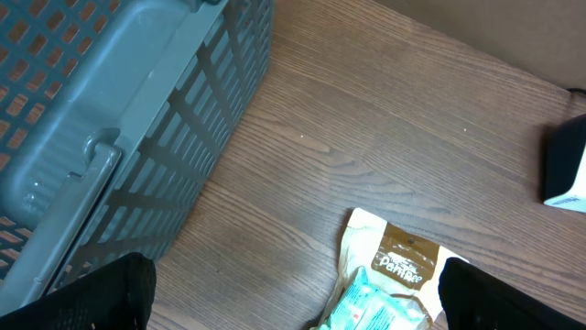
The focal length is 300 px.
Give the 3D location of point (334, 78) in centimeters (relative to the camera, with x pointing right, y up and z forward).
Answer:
(6.1, 13.1, 44.8)

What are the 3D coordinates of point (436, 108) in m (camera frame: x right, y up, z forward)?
(0.211, 0.085, 0.440)

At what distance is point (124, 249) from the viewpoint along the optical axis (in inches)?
9.10

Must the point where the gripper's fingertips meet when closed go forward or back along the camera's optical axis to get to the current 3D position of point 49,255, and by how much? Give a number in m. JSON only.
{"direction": "forward", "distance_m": 0.048}

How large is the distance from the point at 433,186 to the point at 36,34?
1.720 ft

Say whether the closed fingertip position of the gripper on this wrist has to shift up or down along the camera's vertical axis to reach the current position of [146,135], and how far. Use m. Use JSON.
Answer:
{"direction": "up", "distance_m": 0.051}

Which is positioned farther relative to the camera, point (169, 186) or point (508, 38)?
point (508, 38)

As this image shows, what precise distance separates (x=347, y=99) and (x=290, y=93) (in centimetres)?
8.5

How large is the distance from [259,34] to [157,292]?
1.110 feet

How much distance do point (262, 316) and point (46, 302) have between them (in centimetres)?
35.5

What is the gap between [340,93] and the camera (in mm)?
443

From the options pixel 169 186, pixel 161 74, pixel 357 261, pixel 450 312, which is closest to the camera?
pixel 450 312

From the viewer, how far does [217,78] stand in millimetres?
236

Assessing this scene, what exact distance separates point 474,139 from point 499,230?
0.429ft

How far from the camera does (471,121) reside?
43.6cm

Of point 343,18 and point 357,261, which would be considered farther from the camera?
point 343,18

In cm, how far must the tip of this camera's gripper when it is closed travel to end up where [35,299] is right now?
13.3

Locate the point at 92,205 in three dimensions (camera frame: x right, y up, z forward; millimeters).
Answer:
(-106, -21, 155)

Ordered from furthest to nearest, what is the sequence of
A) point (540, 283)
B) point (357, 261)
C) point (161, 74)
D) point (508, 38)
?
point (508, 38) → point (540, 283) → point (357, 261) → point (161, 74)

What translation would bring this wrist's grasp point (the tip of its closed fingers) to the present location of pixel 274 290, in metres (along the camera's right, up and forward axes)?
(-0.025, -0.127, 0.289)

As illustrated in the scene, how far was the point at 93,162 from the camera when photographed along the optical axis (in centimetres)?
15.2

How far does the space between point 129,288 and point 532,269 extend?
491 millimetres

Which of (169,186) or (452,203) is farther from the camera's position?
(452,203)

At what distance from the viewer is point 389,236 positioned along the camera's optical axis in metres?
0.362

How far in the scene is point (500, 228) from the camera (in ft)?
1.328

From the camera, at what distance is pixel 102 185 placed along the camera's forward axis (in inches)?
6.06

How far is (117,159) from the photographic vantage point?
0.513 ft
